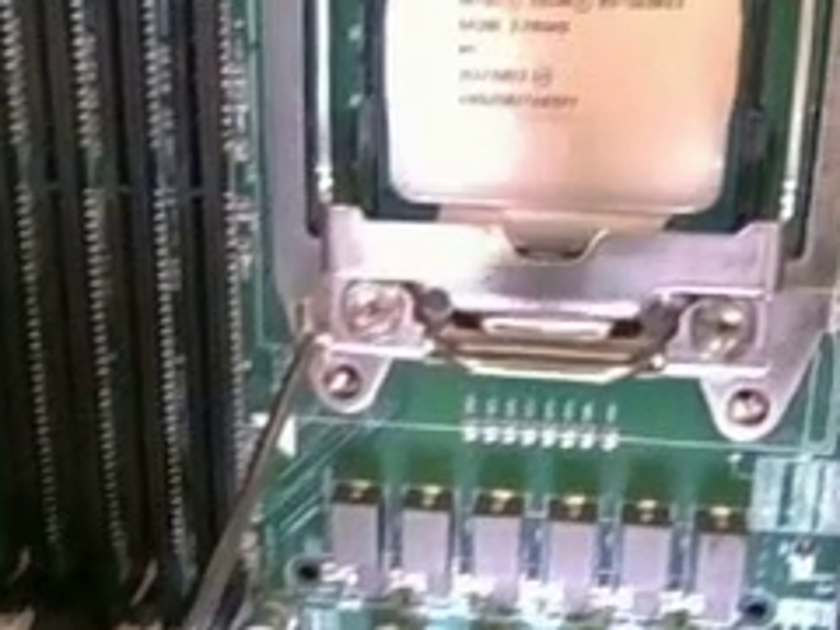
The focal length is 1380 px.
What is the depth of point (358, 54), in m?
0.180
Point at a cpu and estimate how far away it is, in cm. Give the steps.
Location: (575, 54)
Opposite edges: (383, 56), (740, 56)
Apparent span = 740 − 383 = 357 px
Real span ≈ 4.4 cm
Distance from the camera = focal length × real span ÷ apparent span = 1380 × 4.4 ÷ 357 = 17.0 cm
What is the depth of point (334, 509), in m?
0.200
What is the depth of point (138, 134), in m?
0.187
